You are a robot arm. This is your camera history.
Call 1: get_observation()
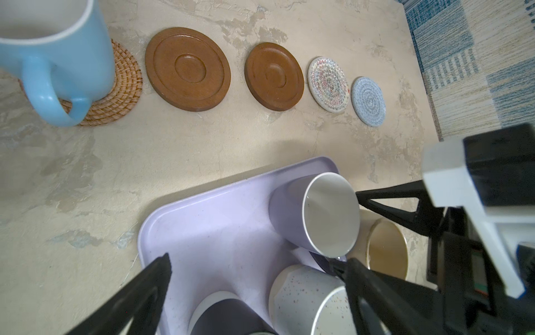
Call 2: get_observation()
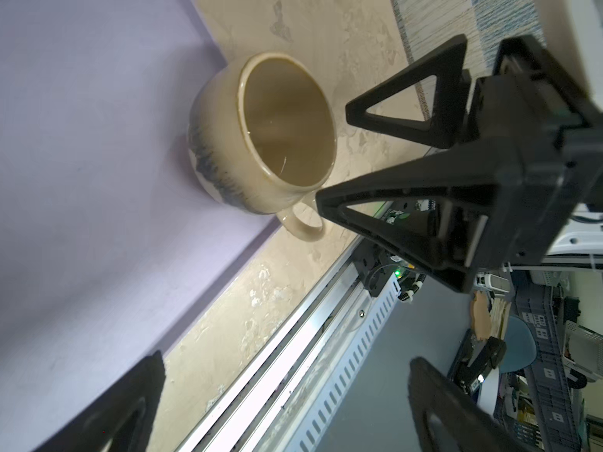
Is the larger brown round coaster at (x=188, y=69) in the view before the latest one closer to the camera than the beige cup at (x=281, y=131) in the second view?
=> No
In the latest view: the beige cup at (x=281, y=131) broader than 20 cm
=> No
